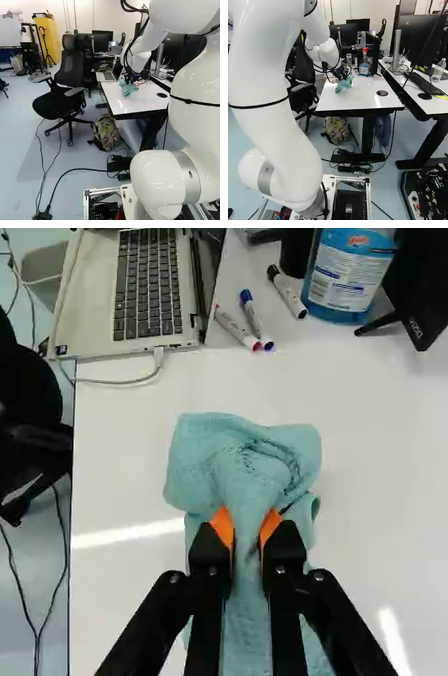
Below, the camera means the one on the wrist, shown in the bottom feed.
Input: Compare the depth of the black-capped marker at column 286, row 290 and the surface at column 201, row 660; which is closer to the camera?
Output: the surface at column 201, row 660
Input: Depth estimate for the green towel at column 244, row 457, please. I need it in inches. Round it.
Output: 6 in
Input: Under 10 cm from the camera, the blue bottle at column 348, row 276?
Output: no
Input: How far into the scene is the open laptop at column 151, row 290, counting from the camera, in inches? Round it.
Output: 17 in
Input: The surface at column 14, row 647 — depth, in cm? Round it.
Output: 92 cm
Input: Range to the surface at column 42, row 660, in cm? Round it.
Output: 89 cm
